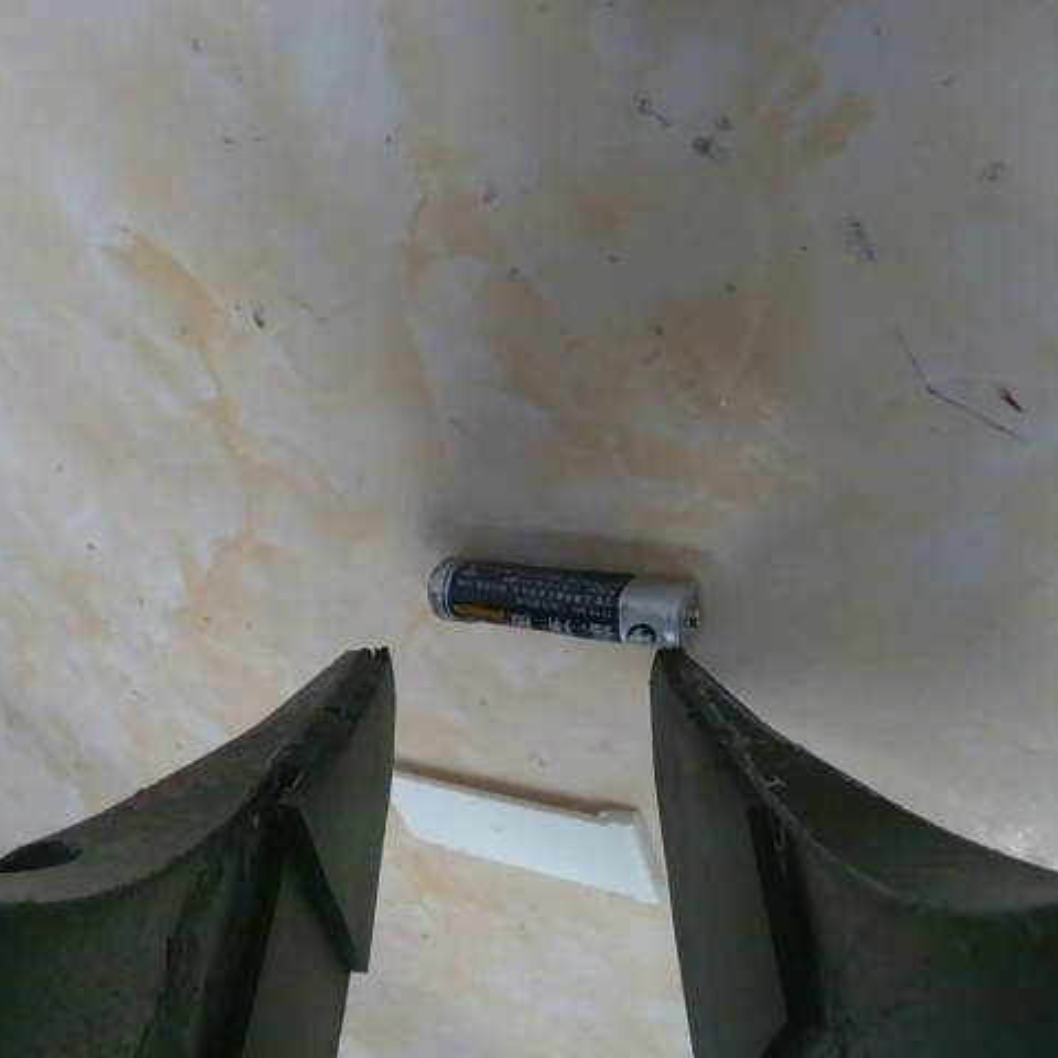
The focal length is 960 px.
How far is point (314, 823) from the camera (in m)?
0.094
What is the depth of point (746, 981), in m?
0.083
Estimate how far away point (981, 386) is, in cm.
9.9
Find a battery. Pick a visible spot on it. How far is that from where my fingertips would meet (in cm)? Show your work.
Where the fingertips would meet: pixel (517, 667), depth ≈ 14.9 cm
Battery: pixel (616, 607), depth ≈ 13.5 cm
Forward = object depth - fingertip depth = 13.5 - 14.9 = -1.4 cm
Right of the fingertips ≈ 1.4 cm
Down from the fingertips ≈ -1.0 cm
Total distance = √(forward² + right² + down²) = √((-1.4)² + 1.4² + (-1.0)²) = 2.2 cm
